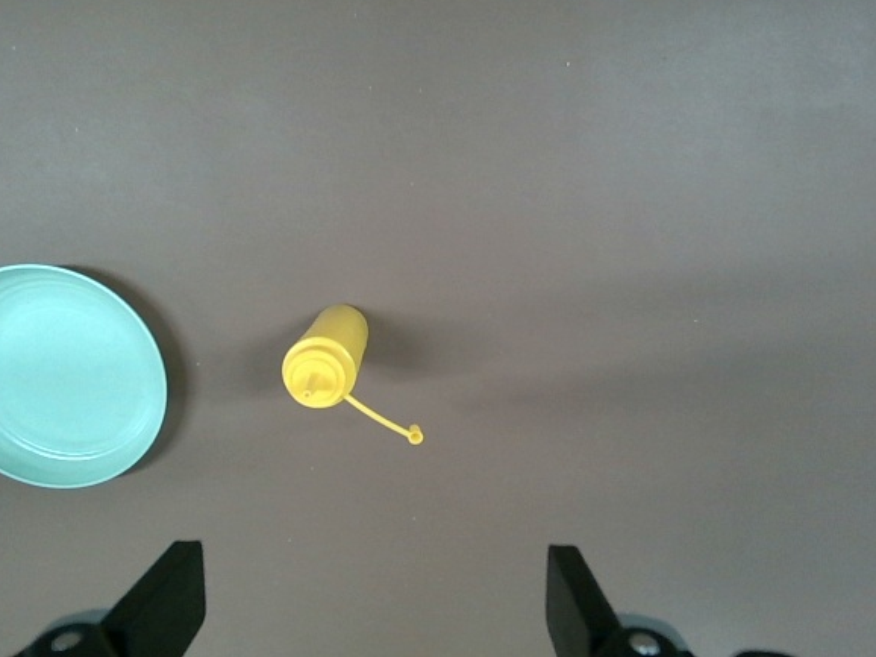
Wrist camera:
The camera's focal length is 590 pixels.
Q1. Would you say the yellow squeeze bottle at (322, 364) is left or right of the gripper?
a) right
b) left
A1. b) left

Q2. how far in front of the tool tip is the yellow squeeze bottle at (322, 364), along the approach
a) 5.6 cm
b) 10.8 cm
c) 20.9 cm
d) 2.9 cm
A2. c) 20.9 cm

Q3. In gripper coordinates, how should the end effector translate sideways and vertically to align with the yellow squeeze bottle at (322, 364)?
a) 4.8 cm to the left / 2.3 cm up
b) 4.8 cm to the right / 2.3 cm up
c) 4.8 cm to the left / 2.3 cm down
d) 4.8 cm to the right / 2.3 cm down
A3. a) 4.8 cm to the left / 2.3 cm up

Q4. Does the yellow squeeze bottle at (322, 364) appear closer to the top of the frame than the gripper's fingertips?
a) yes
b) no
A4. a) yes

